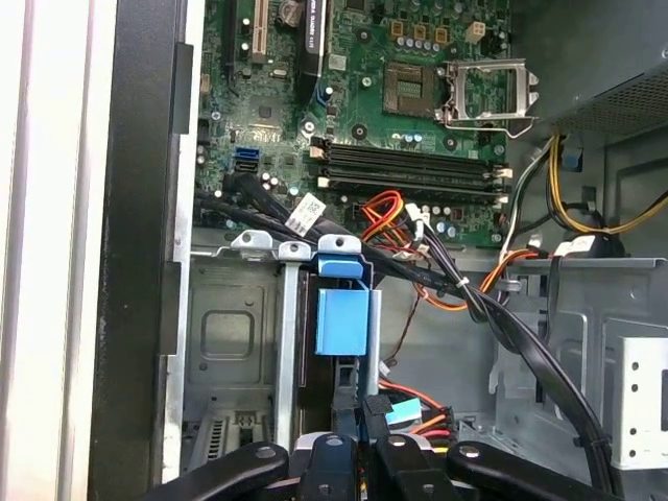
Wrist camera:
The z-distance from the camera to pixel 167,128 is 13.7 cm.
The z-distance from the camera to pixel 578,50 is 27.6 cm.
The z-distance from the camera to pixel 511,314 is 25.6 cm.
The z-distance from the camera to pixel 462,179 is 32.1 cm.
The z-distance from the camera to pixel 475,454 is 10.7 cm.
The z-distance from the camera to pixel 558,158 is 35.7 cm.
